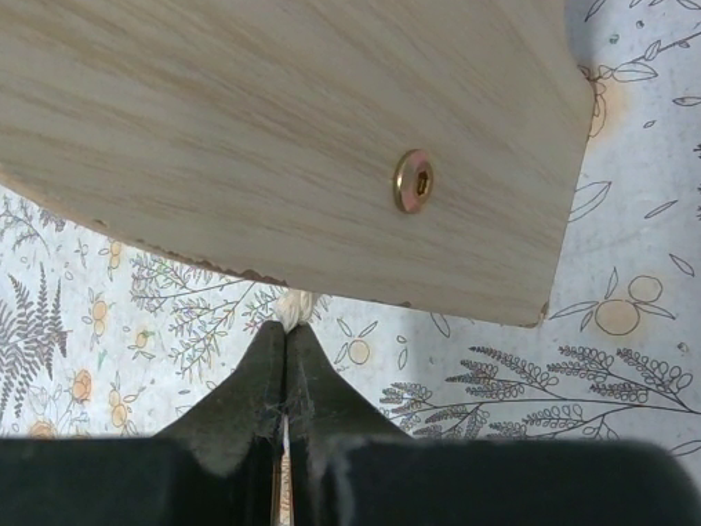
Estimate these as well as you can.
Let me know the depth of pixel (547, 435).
Approximately 7.4 inches.
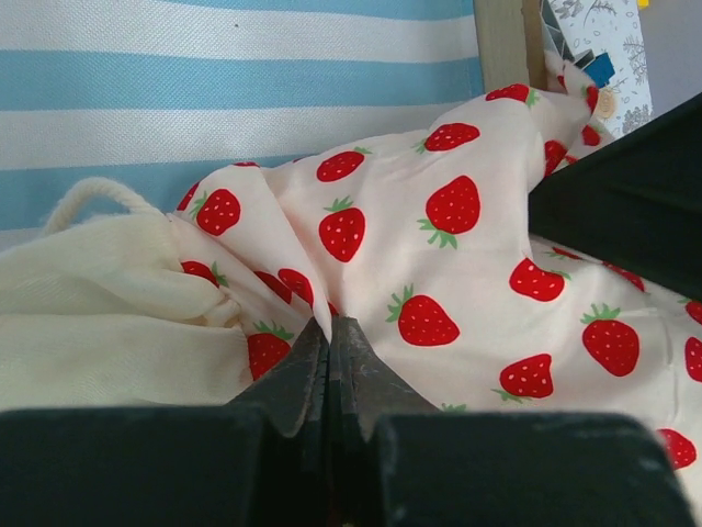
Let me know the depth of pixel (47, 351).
Approximately 4.9 inches.
